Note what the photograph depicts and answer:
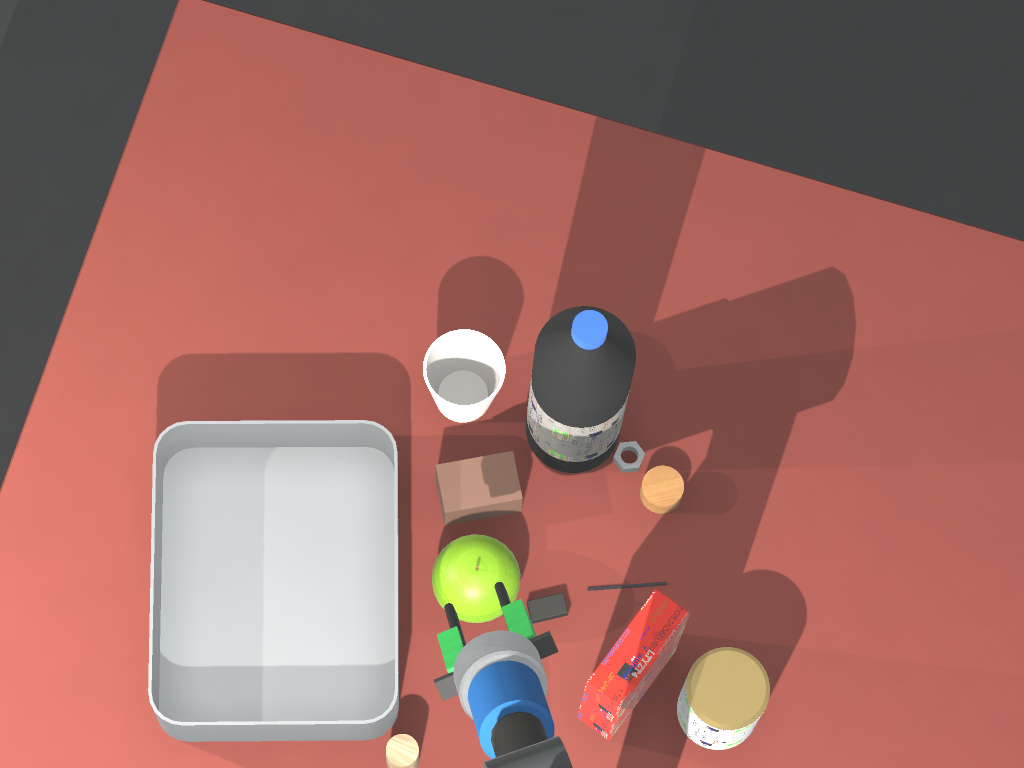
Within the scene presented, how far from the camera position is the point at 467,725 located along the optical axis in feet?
9.231

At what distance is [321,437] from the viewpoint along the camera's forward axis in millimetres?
2849

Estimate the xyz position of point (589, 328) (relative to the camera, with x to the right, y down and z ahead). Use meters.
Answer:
(0.065, -0.047, 2.598)

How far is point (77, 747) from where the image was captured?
2.798 meters

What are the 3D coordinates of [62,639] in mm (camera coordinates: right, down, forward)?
(-410, 233, 2825)

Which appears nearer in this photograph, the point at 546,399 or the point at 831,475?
the point at 546,399

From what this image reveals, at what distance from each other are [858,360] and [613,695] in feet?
1.511

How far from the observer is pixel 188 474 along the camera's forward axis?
9.415 ft

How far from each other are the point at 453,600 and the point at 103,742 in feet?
1.122

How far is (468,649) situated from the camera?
250.0 cm

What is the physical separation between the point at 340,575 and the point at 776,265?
511mm

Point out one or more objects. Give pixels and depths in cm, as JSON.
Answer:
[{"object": "block", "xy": [478, 488], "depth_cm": 282.7}, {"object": "box", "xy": [632, 664], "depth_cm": 266.4}]

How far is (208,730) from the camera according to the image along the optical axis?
274.8cm

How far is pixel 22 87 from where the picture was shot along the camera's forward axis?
12.383 feet

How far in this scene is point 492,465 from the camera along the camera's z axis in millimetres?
2834

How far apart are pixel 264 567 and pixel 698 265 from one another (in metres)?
0.502
